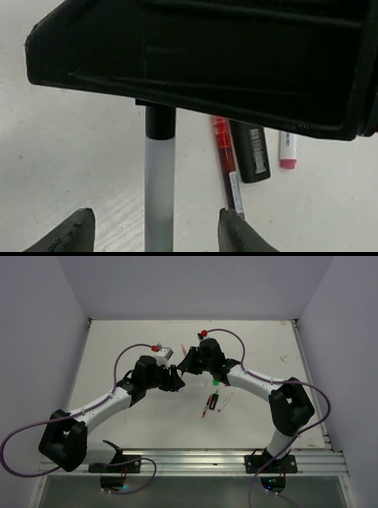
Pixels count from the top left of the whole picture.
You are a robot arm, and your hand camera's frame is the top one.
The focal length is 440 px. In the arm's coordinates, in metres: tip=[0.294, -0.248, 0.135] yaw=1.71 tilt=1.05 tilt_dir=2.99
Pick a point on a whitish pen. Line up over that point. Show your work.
Whitish pen: at (158, 206)
Spot straight below the gripper: (161, 214)
Gap right in the image ≈ -0.007 m
Gap up in the image ≈ 0.003 m
Image right, in the arm's axes = (cos(yaw), sin(yaw)) = (cos(1.71), sin(1.71)) = (-0.139, 0.990)
Image up, in the arm's axes = (-sin(yaw), cos(yaw)) = (-0.990, -0.139)
Move = gap right × image right + gap up × image up = -0.007 × (-0.139, 0.990) + 0.003 × (-0.990, -0.139) = (-0.002, -0.007) m
Target = tip + move = (0.294, -0.248) + (-0.002, -0.007) = (0.292, -0.255) m
Distance to move = √((-0.002)² + (-0.007)²) = 0.007 m
Lined up already (within 0.02 m)? 0.007 < 0.02, so yes
